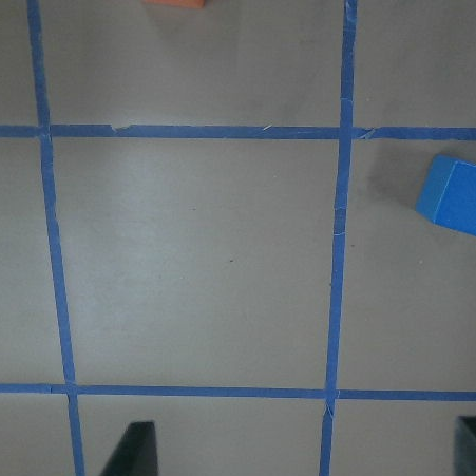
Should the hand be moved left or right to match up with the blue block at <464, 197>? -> Right for the blue block at <464, 197>.
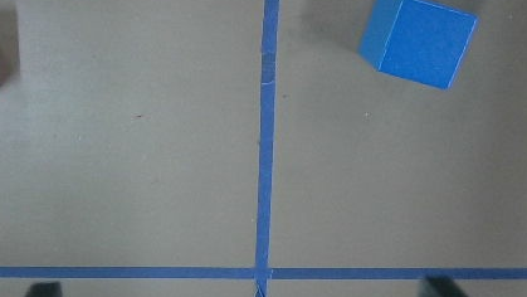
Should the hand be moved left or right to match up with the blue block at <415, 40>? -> Right for the blue block at <415, 40>.
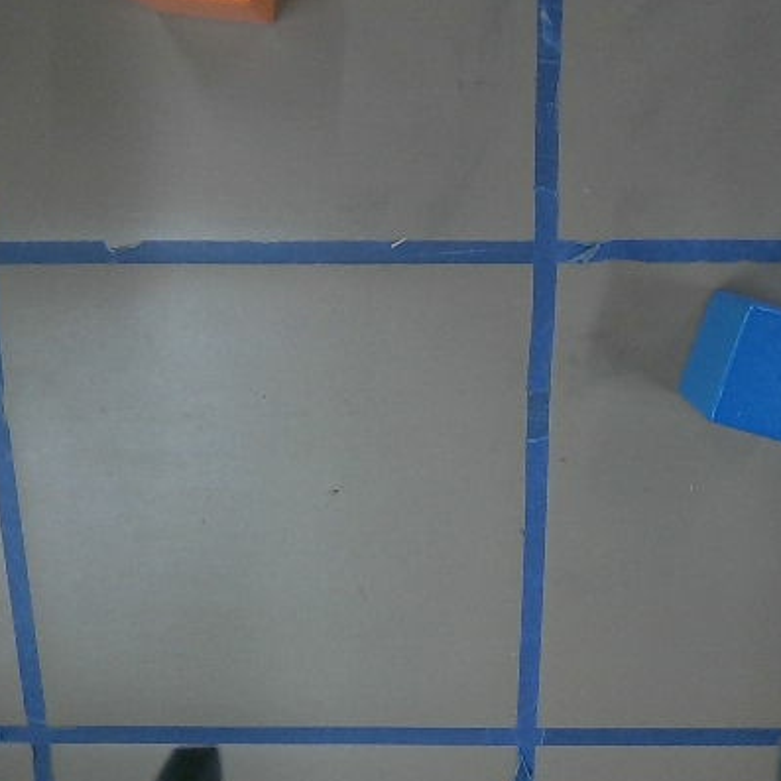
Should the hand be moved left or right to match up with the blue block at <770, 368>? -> Right for the blue block at <770, 368>.
